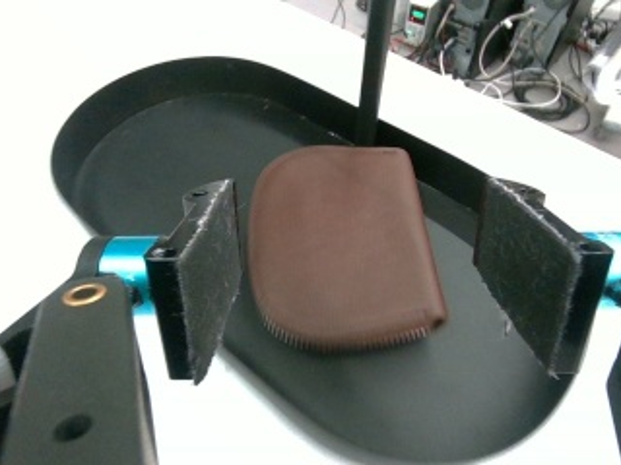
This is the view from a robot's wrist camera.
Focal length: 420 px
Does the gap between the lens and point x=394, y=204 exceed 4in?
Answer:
Yes.
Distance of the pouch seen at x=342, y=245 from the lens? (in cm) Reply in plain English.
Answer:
The camera is separated from the pouch seen at x=342, y=245 by 19.0cm.
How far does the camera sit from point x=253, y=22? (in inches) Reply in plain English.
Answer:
The estimated depth of point x=253, y=22 from the camera is 14.7in.
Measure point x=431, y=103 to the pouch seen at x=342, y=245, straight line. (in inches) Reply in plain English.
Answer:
The distance from point x=431, y=103 to the pouch seen at x=342, y=245 is 7.4in.
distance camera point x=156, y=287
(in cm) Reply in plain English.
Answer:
The z-distance from the camera to point x=156, y=287 is 7.9cm.
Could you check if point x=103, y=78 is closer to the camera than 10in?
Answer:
No.
